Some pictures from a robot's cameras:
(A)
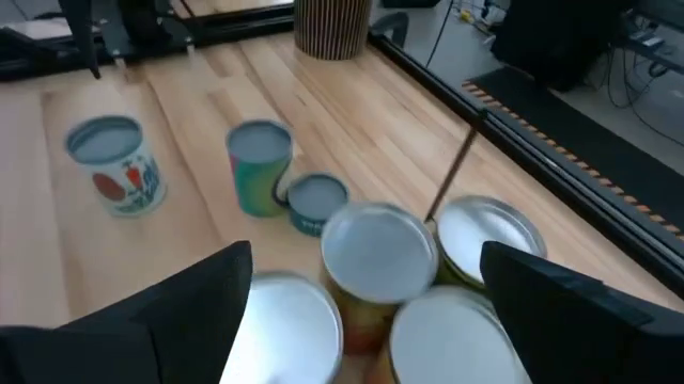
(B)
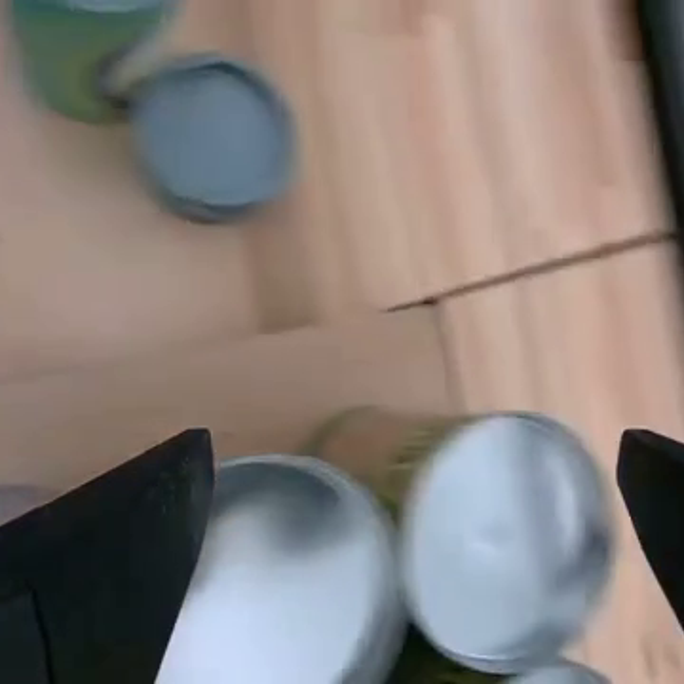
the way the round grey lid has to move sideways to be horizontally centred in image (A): left.
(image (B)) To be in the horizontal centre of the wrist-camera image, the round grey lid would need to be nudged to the right.
